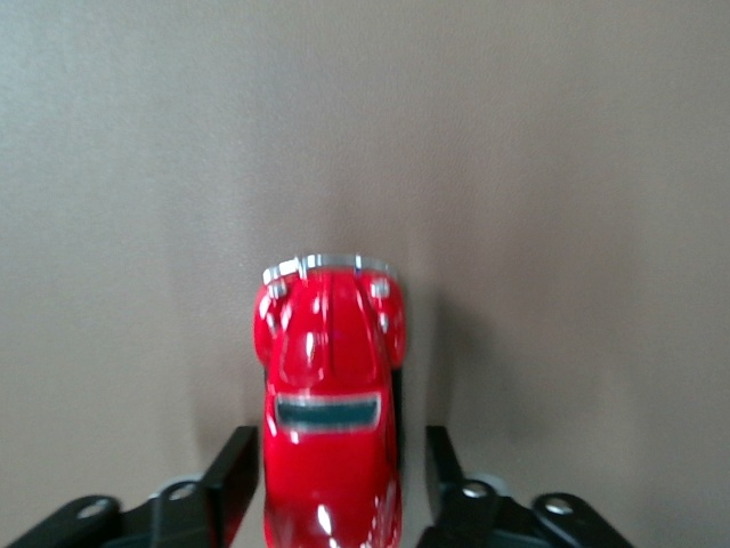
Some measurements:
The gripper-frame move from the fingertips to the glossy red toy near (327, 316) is 1 millimetre to the left, 55 millimetres up and 34 millimetres back.
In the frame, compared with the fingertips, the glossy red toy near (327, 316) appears higher.
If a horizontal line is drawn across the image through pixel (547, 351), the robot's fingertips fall below it.
